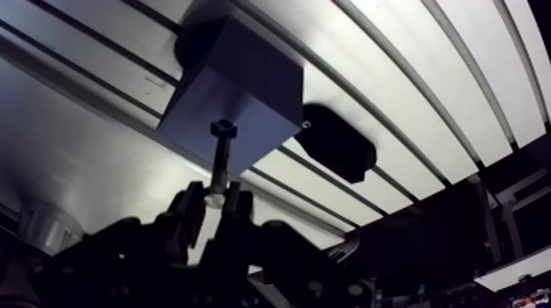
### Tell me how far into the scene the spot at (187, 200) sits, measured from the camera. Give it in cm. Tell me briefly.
The spot at (187, 200) has a depth from the camera of 15.1 centimeters.

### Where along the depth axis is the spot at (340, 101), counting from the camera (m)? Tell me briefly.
The range from the camera to the spot at (340, 101) is 0.271 meters.

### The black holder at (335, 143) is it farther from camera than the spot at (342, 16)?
yes

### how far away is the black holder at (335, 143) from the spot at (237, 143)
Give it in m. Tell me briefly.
The Euclidean distance from the spot at (237, 143) to the black holder at (335, 143) measures 0.098 meters.

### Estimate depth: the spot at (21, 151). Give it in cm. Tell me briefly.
The camera is separated from the spot at (21, 151) by 35.5 centimeters.

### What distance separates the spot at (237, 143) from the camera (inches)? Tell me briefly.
The distance from the camera to the spot at (237, 143) is 8.6 inches.

